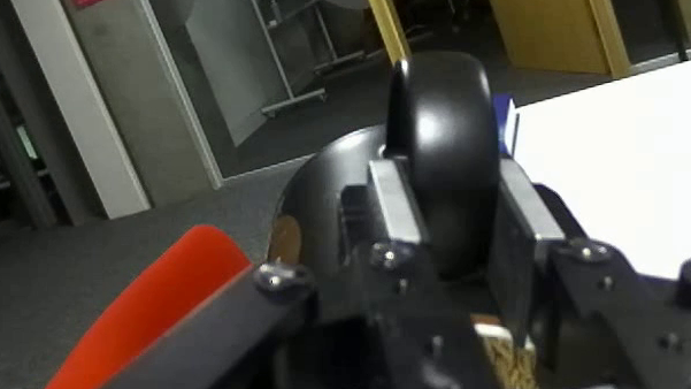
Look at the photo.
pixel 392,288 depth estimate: 0.1 meters.
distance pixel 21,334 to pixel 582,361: 3.5 meters.
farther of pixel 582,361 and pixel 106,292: Pixel 106,292.
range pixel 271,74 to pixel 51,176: 1.7 meters.
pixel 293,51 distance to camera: 5.8 meters.
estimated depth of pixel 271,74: 5.5 meters.
